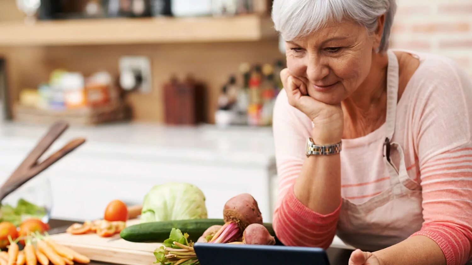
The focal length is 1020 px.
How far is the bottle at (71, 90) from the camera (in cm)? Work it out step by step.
Edge pixels: (70, 72), (74, 108)
Real size ≈ 14.4 cm
Size in the image = √((74 - 70)² + (108 - 72)²) = 36 px
Distance from the camera = focal length · real size / size in the image = 1020 · 14.4 / 36 = 408.0 cm
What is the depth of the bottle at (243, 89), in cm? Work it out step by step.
Edge pixels: (243, 62), (241, 124)
Real size ≈ 22.8 cm
Size in the image = √((243 - 241)² + (124 - 62)²) = 62 px
Distance from the camera = focal length · real size / size in the image = 1020 · 22.8 / 62 = 375.1 cm
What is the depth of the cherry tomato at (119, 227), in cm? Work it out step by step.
Edge pixels: (111, 223), (126, 223)
Real size ≈ 3.6 cm
Size in the image = 126 - 111 = 15 px
Distance from the camera = focal length · real size / size in the image = 1020 · 3.6 / 15 = 244.8 cm
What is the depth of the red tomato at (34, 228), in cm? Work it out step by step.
Edge pixels: (20, 242), (49, 225)
Real size ≈ 8.0 cm
Size in the image = √((49 - 20)² + (242 - 225)²) = 34 px
Distance from the camera = focal length · real size / size in the image = 1020 · 8.0 / 34 = 240.0 cm
